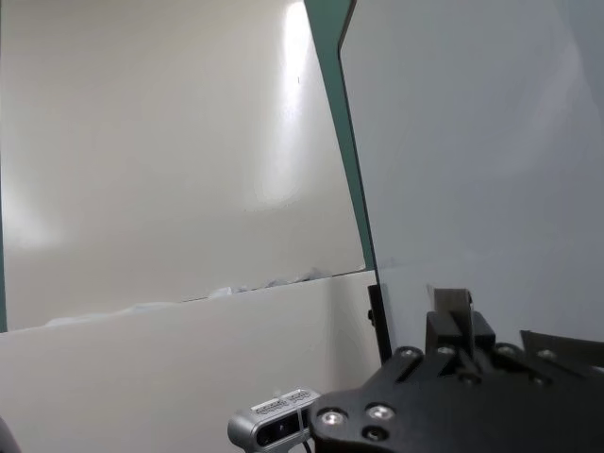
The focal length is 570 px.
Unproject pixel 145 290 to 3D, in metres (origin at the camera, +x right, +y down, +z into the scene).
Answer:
(-0.380, 0.130, 1.326)

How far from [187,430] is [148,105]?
2.680ft

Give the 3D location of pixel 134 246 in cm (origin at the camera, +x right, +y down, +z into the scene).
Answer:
(-41.6, 3.0, 135.8)

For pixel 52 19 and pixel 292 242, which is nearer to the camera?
pixel 292 242

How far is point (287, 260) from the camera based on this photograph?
1.339 meters

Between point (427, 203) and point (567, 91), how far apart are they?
0.288 meters

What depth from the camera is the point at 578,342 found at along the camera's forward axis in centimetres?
36.4

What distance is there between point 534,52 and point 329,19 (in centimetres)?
123.1

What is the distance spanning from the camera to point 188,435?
43.08 inches

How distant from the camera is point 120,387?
3.703ft

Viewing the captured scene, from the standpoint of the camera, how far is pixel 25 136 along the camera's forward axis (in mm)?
1450

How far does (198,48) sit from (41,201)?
55.6cm

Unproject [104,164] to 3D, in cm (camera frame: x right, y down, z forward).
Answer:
(-50.9, -17.2, 142.3)

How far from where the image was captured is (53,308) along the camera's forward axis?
131.9cm

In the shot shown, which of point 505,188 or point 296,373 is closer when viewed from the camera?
point 505,188

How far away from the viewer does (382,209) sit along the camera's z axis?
83.4cm

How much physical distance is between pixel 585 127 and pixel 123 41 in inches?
56.14

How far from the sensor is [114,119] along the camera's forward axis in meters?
1.459

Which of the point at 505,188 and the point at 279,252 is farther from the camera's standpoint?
the point at 279,252

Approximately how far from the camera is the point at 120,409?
1.116m

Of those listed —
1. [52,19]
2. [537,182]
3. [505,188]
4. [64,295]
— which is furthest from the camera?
[52,19]

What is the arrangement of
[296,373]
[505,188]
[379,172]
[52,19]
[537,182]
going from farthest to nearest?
[52,19] > [296,373] > [379,172] > [505,188] > [537,182]

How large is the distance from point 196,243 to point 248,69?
0.486 m
